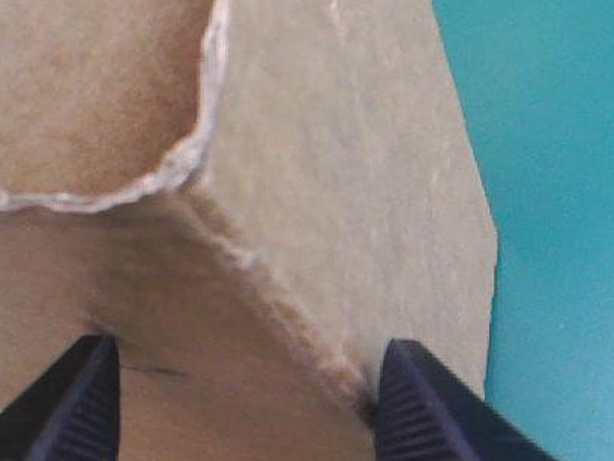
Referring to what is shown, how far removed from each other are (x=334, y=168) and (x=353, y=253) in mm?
15

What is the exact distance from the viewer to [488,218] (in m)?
0.242

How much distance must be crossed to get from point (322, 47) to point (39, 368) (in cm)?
9.1

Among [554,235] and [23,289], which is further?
[554,235]

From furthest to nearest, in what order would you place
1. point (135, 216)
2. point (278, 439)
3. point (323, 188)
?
point (278, 439) > point (323, 188) > point (135, 216)

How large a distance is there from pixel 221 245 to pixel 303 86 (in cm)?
3.2

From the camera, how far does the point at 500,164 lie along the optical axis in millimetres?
271

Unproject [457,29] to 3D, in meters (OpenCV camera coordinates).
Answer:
(0.060, -0.081, 0.301)

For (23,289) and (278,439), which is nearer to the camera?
(23,289)

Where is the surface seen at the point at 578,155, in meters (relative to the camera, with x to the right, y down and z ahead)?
(0.091, -0.026, 0.260)

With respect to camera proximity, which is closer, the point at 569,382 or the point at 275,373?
the point at 275,373

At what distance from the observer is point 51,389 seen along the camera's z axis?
96 millimetres

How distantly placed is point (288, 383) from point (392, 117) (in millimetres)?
58

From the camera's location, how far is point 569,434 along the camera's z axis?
225mm

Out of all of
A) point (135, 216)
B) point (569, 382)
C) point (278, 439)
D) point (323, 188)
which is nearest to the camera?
point (135, 216)

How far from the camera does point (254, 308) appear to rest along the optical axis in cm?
9.7

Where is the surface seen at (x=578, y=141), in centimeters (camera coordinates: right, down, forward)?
(9.2, -3.0, 26.2)

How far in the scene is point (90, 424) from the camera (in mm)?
100

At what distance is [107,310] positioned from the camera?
0.363ft

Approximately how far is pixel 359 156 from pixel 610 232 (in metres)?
0.147

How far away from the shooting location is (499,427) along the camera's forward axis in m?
0.095

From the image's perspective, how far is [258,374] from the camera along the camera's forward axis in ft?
0.388

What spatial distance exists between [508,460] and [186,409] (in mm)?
75
